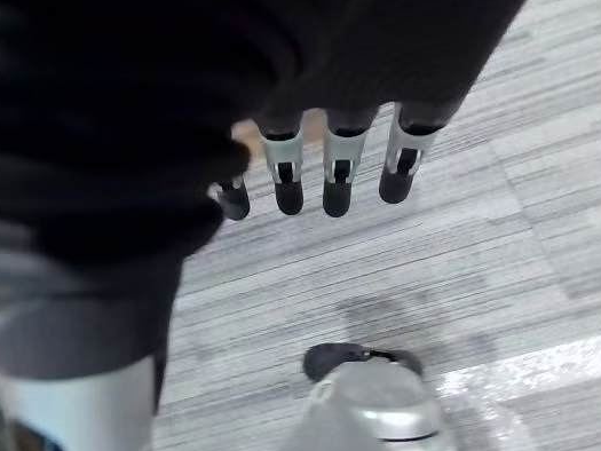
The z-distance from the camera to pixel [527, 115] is 639 mm.
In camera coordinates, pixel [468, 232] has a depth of 593 mm.
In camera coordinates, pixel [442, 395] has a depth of 522 mm.
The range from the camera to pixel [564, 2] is 698 mm.
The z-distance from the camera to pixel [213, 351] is 610 mm.
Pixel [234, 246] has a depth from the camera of 667 mm.
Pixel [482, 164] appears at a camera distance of 626 mm.
